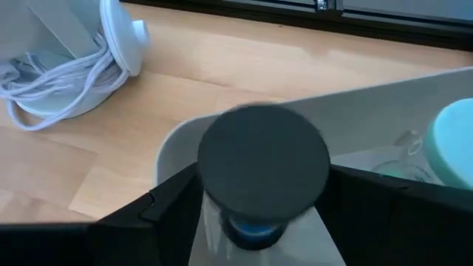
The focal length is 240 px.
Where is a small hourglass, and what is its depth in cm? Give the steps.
Location: (263, 174)
Endpoints: (213, 122), (302, 214)
Span in the image = √((302 - 213)² + (214 - 122)²) = 128 px
Real span ≈ 4.3 cm
Depth = focal length · real span / span in the image = 240 · 4.3 / 128 = 8.1 cm
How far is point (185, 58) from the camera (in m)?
0.250
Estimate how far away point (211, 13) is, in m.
0.281
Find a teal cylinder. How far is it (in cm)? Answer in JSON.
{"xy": [454, 140], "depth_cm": 8.6}
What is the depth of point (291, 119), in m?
0.084
